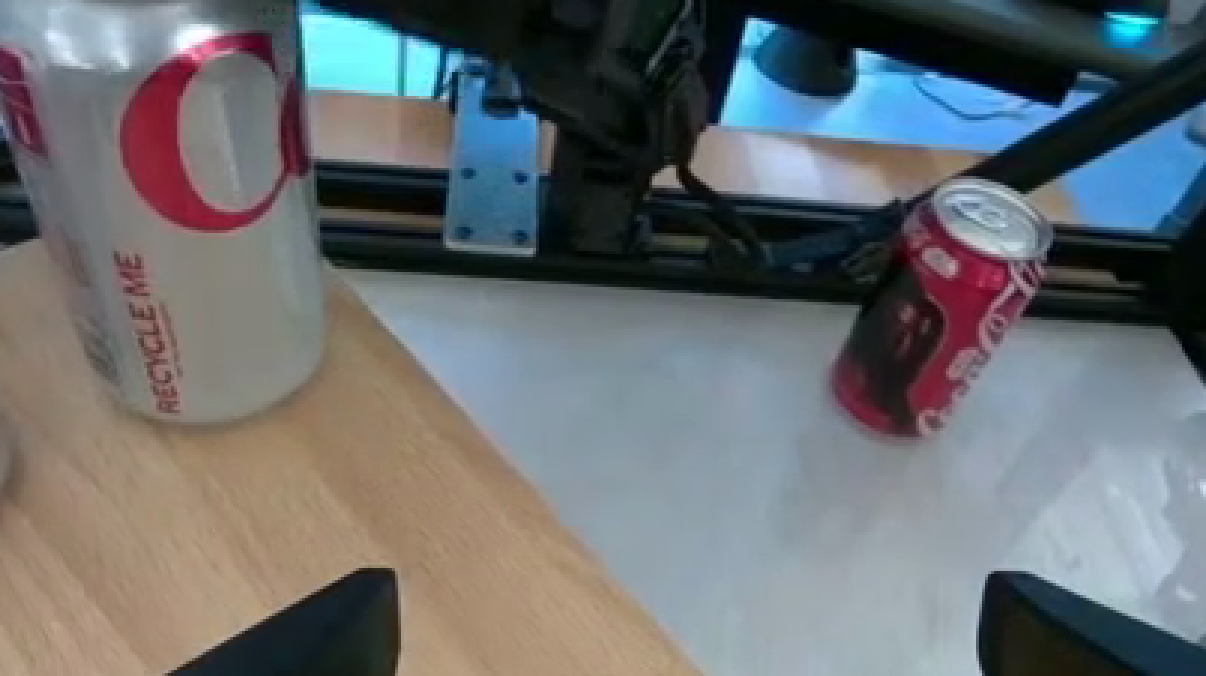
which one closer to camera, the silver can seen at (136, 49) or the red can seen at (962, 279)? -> silver can
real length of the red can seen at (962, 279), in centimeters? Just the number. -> 12.8
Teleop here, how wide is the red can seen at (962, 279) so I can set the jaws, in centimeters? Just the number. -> 6.0
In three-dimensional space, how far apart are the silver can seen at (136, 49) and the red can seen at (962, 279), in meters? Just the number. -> 0.345
